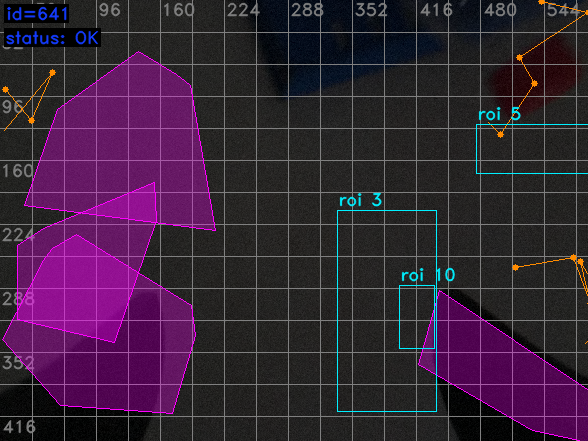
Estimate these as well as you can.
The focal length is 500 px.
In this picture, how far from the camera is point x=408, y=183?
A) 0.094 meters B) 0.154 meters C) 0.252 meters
C
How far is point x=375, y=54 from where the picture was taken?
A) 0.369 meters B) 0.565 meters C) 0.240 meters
C
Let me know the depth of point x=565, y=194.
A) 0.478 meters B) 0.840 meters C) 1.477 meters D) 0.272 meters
D
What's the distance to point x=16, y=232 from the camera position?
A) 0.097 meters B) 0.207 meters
B
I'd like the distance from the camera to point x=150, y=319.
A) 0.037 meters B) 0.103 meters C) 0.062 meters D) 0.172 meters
B
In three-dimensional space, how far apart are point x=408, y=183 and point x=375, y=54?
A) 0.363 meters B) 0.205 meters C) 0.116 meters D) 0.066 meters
D
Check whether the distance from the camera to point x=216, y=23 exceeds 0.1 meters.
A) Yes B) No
A
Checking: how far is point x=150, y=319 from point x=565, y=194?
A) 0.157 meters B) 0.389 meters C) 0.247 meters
C
